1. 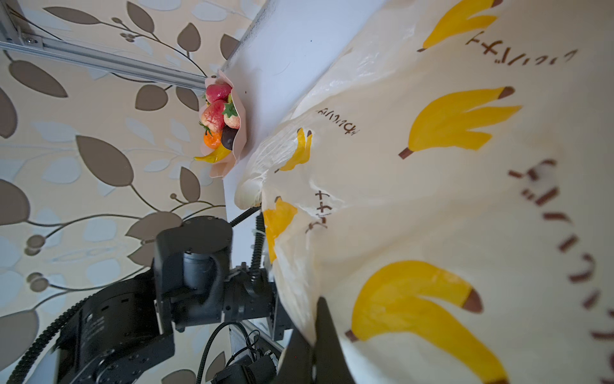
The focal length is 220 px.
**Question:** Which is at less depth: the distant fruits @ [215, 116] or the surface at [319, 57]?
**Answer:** surface at [319, 57]

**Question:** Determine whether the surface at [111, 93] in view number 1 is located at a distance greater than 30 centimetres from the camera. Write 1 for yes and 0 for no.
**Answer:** 1

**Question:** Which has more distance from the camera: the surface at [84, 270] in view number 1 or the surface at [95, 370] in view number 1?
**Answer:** surface at [84, 270] in view number 1

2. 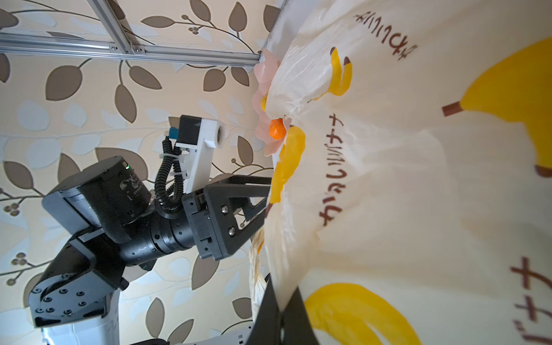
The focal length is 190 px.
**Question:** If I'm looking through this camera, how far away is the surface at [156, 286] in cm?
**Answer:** 66.0

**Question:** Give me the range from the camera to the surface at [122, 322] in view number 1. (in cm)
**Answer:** 21.1

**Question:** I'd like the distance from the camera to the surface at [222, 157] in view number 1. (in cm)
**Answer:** 59.0

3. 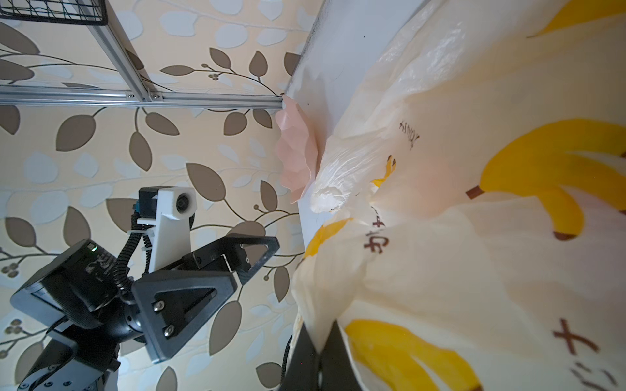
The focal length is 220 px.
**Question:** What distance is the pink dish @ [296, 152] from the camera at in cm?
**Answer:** 58.9

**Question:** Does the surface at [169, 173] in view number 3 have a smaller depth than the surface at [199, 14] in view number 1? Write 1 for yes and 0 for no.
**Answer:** 0

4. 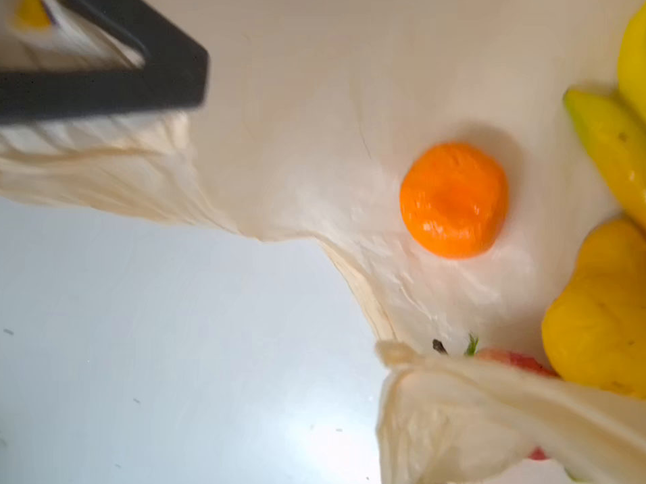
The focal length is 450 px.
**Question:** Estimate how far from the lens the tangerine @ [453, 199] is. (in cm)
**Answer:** 23.1

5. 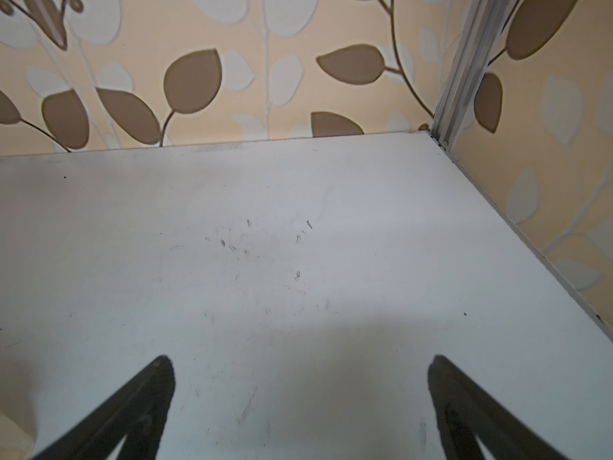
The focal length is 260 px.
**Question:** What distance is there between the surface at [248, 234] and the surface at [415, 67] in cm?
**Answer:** 37.9

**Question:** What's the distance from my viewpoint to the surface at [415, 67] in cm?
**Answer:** 42.9

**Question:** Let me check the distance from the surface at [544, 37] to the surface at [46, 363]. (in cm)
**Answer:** 54.3

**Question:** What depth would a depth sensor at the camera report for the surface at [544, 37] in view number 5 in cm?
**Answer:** 27.9

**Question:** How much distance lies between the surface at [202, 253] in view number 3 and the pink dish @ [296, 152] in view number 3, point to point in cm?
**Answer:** 37.0

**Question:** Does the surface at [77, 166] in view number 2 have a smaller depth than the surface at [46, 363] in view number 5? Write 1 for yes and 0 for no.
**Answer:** 0

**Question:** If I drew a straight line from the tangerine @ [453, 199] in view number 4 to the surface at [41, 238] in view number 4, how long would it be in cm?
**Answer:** 31.2

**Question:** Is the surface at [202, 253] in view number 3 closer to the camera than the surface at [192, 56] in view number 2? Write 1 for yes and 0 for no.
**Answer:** 1

